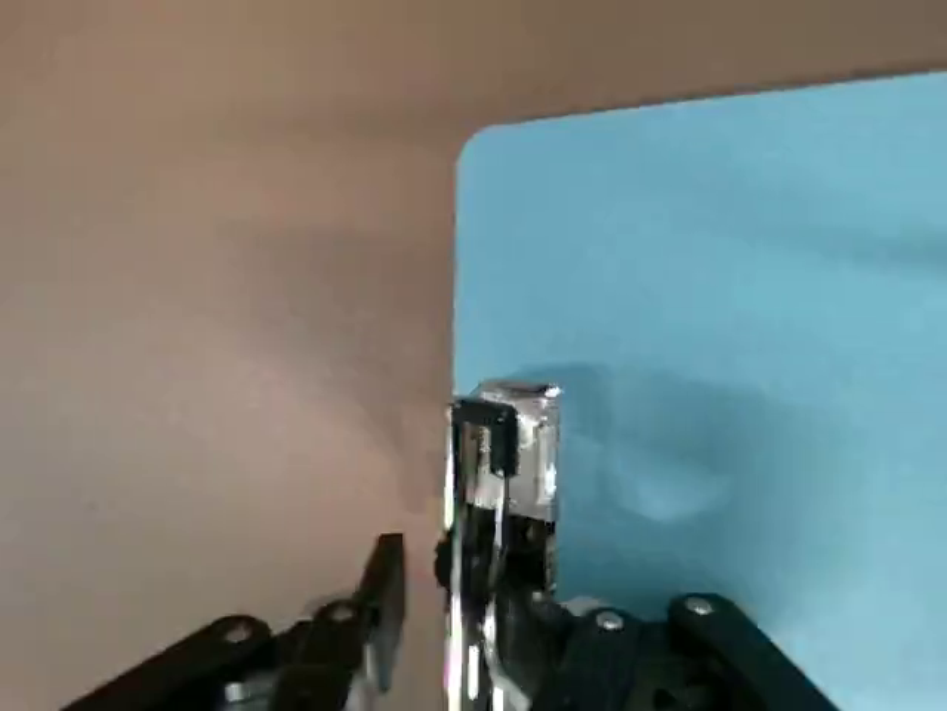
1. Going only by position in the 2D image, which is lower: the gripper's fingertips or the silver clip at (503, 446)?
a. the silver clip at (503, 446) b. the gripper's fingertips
b
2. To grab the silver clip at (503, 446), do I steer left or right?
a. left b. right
b
